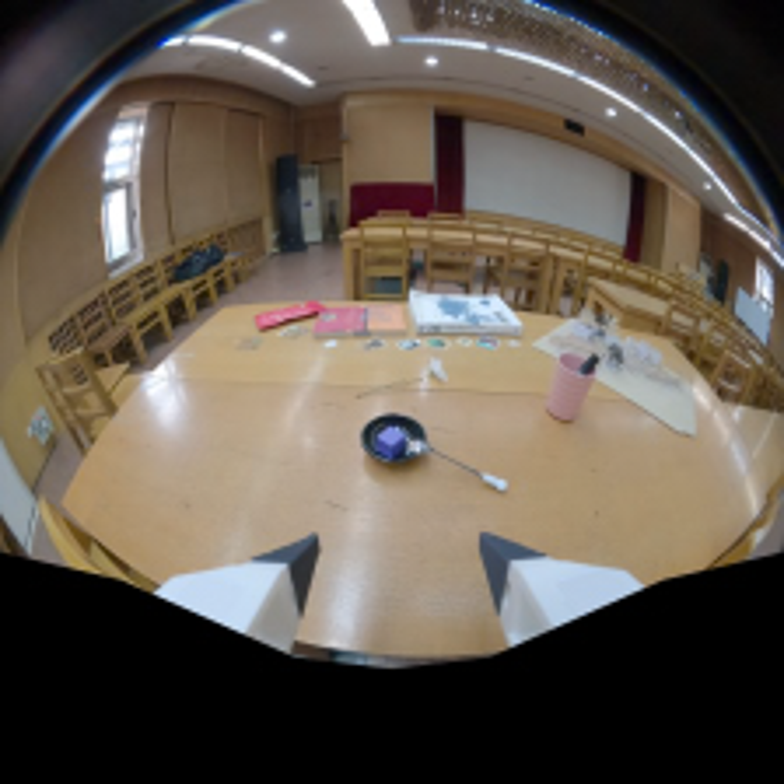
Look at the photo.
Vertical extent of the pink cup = 9.7 cm
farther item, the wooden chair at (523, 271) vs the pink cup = the wooden chair
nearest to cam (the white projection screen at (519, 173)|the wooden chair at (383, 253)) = the wooden chair
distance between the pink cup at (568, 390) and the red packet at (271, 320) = 75.2 cm
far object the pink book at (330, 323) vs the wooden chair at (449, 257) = the wooden chair
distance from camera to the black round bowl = 46.4 cm
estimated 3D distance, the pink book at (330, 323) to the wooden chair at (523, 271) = 230.8 cm
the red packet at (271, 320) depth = 79.8 cm
